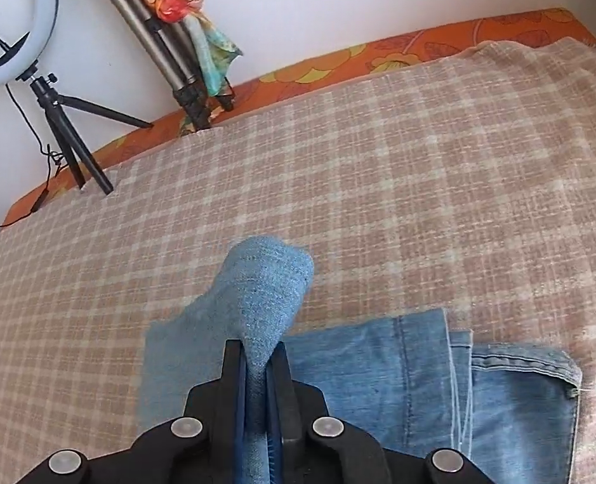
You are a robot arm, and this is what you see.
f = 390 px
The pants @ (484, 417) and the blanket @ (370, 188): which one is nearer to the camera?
The pants is nearer the lens.

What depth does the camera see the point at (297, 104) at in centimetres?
Close to 43.8 cm.

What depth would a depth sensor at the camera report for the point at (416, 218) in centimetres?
The point at (416, 218) sits about 30.1 cm away.

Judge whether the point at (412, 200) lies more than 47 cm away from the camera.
No.

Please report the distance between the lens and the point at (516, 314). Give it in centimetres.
About 23.2 cm from the camera.

